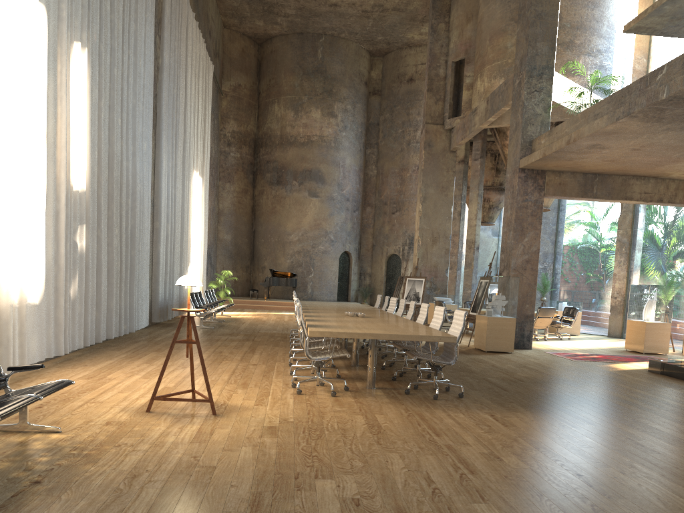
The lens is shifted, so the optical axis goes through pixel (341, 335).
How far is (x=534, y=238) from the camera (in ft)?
41.4

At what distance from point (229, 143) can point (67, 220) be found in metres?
18.5

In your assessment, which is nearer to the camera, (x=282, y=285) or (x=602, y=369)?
(x=602, y=369)

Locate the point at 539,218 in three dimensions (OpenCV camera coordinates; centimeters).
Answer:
(423, -252, 1258)

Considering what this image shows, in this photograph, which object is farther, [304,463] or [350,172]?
[350,172]

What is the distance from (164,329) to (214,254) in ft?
39.0

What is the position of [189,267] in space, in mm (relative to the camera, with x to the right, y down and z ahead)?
(-4626, -2072, 17792)

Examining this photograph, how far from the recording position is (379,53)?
26.5m

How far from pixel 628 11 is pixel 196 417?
16567mm

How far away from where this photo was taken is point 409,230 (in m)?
26.1

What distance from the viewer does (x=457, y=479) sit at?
3.98 m

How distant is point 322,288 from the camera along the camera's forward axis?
2582 centimetres

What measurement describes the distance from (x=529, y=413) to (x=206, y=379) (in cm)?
338

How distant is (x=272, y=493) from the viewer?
3.56 meters

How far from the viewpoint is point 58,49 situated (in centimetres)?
767

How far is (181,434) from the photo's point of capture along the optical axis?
187 inches

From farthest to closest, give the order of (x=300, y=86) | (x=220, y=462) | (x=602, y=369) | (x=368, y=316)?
(x=300, y=86) > (x=602, y=369) > (x=368, y=316) > (x=220, y=462)

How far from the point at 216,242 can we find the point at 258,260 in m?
2.26

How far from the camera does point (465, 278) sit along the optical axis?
18888 millimetres

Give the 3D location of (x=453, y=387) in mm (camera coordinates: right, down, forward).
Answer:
(1452, 664, 7615)

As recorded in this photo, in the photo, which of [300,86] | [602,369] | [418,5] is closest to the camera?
[602,369]

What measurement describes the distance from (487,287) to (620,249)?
33557 mm

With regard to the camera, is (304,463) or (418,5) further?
(418,5)
